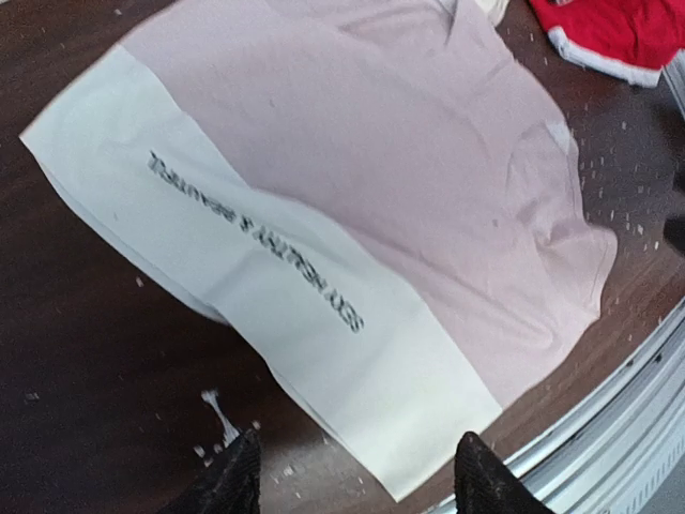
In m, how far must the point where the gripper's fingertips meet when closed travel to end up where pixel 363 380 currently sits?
0.072

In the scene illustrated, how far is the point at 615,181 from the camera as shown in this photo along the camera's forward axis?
9.45 inches

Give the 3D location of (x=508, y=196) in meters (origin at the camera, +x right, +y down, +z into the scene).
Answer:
(0.095, -0.043, 0.201)

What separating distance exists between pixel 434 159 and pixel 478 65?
93 millimetres

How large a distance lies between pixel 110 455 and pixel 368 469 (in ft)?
0.418

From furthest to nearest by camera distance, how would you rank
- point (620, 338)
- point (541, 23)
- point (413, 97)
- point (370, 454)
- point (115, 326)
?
point (541, 23) > point (620, 338) > point (413, 97) > point (370, 454) > point (115, 326)

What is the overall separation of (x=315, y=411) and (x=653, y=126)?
434 mm

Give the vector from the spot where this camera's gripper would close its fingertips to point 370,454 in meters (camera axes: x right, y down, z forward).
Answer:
(0.008, 0.040, 0.068)

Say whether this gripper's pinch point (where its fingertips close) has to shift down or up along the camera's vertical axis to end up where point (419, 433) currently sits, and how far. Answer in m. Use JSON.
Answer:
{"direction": "down", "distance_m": 0.033}

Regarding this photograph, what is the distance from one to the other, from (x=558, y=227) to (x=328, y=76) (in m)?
0.172

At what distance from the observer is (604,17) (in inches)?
9.79

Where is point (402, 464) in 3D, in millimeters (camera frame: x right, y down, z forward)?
(26, 101, 165)

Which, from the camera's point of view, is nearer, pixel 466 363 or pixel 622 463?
pixel 466 363

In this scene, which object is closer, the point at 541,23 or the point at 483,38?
the point at 483,38

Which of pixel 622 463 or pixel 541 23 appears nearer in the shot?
pixel 622 463

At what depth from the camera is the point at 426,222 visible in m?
0.184

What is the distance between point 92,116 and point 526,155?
10.07 inches

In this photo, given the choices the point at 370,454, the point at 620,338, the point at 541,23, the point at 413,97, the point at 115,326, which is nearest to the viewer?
the point at 115,326

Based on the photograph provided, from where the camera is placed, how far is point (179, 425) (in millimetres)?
140

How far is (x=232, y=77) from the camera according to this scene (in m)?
0.163

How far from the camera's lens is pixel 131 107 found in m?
0.144

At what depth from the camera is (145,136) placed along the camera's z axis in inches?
5.80

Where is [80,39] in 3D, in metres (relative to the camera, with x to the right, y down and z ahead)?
(-0.164, -0.138, 0.144)

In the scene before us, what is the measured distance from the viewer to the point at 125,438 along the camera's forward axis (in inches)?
5.18

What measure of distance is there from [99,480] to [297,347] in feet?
0.407

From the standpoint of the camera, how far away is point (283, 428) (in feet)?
0.500

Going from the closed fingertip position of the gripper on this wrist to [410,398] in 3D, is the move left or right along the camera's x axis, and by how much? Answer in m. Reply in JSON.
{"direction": "right", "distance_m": 0.028}
